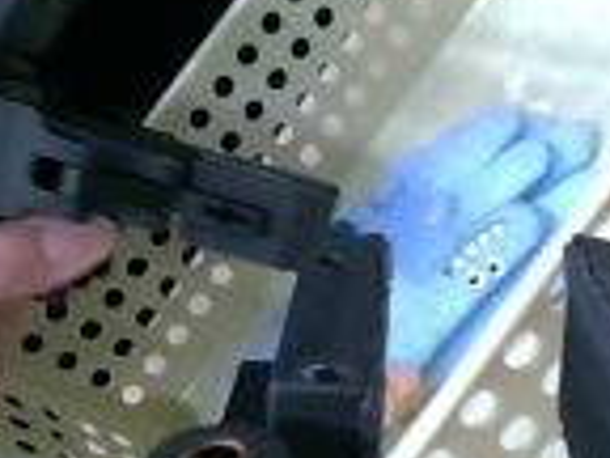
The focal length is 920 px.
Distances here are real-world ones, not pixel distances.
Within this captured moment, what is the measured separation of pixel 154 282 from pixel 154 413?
0.184ft

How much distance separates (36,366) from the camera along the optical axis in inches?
14.06

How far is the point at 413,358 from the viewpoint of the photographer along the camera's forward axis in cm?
28.3

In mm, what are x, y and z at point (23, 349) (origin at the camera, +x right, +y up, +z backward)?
(-105, -46, -358)

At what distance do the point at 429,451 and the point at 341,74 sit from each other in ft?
0.71

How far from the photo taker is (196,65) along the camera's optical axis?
1.137 feet

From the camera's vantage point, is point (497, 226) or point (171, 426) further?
point (171, 426)

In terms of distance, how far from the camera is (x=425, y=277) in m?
0.29

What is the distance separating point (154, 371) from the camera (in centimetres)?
37.8

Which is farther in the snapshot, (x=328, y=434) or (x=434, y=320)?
(x=434, y=320)

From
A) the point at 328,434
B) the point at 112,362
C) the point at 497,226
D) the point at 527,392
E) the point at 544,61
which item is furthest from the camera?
the point at 112,362

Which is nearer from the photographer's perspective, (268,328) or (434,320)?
(434,320)

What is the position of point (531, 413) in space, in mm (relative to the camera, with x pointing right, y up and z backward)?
(49, -40, -194)

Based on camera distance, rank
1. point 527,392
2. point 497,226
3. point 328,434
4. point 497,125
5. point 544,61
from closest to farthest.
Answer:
1. point 328,434
2. point 527,392
3. point 497,226
4. point 497,125
5. point 544,61

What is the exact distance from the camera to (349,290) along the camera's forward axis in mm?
88

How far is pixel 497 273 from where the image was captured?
0.28m

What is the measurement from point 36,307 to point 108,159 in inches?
4.89

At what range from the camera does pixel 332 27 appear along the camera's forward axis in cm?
36.2

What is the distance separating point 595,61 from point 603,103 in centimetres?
2.2

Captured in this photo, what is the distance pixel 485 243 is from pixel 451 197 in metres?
0.03

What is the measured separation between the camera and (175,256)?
0.37 metres

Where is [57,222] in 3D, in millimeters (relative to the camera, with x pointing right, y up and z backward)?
(-70, 2, -270)

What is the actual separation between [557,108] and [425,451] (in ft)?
0.58
